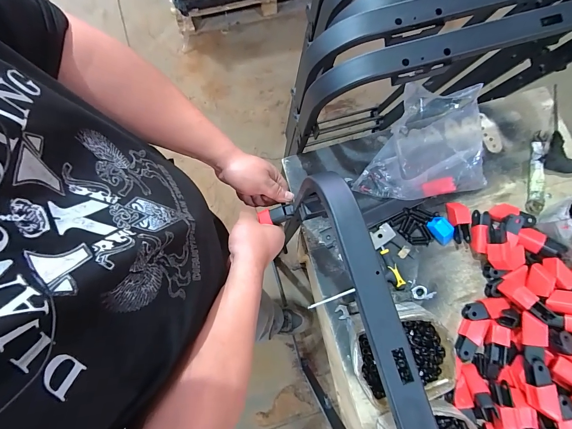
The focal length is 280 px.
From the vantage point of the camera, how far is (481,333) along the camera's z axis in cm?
54.3

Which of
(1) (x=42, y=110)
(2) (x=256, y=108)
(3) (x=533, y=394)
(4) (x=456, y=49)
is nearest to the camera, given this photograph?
(1) (x=42, y=110)

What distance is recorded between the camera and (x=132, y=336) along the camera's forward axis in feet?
0.772

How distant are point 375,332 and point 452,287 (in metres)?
0.418

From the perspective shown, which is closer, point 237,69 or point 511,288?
point 511,288

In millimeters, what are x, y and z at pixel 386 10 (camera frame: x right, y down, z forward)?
(118, -241, 337)

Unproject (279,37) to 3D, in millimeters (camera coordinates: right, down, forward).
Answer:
(-38, -1026, 1646)

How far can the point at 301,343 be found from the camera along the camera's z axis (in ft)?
4.267

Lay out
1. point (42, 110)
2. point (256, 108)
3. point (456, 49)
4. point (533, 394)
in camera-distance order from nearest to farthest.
point (42, 110) → point (456, 49) → point (533, 394) → point (256, 108)

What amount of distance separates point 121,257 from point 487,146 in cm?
72.9

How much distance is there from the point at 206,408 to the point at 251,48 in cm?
177.2

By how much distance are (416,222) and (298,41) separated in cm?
146.4

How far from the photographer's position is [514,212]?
0.570m

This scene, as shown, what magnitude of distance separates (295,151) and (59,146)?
0.457 meters

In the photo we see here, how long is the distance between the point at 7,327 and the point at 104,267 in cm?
6.2

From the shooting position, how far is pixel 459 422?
0.468 m

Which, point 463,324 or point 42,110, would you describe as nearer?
point 42,110

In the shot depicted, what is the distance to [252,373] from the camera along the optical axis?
4.146 feet

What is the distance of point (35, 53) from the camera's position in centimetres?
25.3

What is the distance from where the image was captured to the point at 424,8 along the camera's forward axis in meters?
0.341

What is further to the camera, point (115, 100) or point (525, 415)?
point (525, 415)

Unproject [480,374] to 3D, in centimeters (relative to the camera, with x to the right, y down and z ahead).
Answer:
(36.2, 29.8, 53.0)

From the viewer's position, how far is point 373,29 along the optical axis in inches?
13.16
